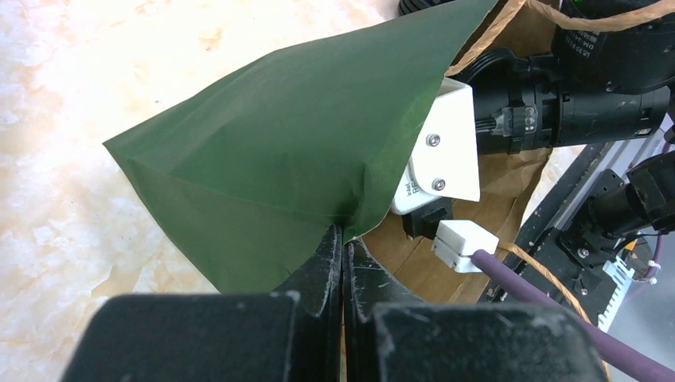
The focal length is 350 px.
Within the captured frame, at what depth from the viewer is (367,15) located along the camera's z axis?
0.550 meters

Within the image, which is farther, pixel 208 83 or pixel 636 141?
pixel 636 141

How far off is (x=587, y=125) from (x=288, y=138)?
0.160m

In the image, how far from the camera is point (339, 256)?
112 millimetres

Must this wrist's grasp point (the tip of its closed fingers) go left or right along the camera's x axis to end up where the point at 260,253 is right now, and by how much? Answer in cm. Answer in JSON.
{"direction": "left", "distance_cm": 4.6}

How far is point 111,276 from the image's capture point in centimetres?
30.9

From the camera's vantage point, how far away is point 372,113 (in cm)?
12.9

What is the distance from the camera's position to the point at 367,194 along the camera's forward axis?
127 millimetres

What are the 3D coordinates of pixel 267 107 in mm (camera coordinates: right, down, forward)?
(-39, -43, 175)

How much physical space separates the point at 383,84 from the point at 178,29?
0.411 m

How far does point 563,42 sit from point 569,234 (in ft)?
1.321

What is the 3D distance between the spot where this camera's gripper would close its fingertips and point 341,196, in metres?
0.022

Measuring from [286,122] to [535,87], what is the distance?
0.135 meters

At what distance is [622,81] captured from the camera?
0.498 feet

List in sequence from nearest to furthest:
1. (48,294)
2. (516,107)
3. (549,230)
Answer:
(516,107) → (48,294) → (549,230)

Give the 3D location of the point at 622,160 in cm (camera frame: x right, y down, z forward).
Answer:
(48.5, -5.3, 58.9)

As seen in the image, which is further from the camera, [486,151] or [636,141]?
[636,141]

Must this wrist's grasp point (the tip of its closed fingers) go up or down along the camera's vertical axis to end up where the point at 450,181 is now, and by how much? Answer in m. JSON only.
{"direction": "up", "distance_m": 0.023}

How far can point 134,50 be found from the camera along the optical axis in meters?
0.405

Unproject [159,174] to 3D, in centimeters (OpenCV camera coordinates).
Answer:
(-11.6, -1.0, 21.7)

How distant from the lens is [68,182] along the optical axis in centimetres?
32.9

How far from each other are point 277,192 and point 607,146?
673mm

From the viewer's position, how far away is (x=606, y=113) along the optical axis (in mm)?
178

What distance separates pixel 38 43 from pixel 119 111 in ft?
0.389

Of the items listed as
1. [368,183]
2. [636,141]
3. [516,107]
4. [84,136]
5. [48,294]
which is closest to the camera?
[368,183]

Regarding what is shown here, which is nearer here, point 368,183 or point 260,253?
point 368,183

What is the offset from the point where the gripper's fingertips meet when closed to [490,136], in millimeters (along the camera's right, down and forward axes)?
(85, -51, 47)
